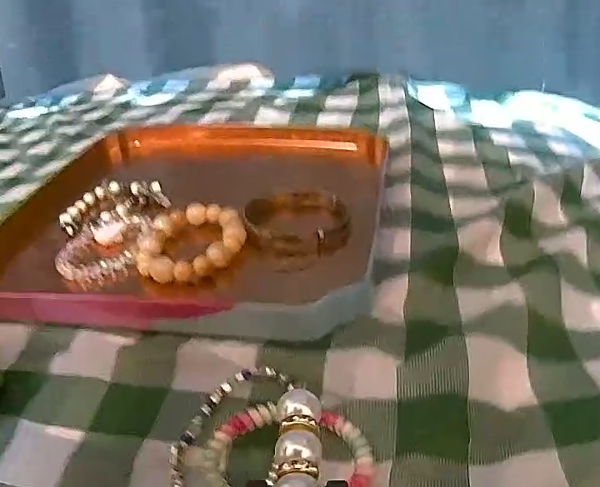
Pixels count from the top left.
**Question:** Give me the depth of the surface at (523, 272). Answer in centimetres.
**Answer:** 25.0

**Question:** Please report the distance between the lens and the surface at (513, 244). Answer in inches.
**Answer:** 11.0

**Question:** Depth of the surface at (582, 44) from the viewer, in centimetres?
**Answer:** 46.8

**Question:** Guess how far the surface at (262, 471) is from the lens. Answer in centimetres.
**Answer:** 15.7

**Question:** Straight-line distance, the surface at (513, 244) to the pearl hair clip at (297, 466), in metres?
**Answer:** 0.217

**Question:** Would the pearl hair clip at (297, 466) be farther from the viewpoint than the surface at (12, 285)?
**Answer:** No

